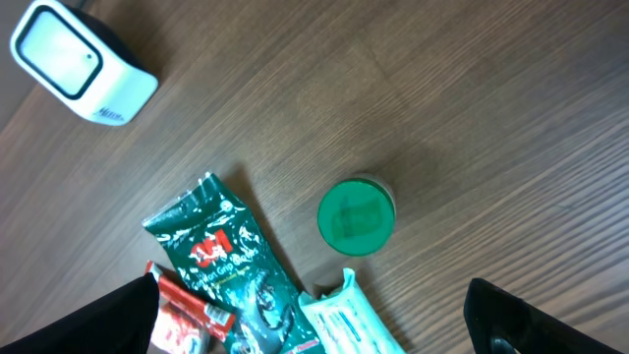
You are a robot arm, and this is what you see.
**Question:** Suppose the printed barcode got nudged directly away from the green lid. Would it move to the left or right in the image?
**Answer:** Left.

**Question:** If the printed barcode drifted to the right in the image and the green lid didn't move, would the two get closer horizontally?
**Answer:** Yes.

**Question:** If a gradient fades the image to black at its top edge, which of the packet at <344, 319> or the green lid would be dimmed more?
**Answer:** The green lid.

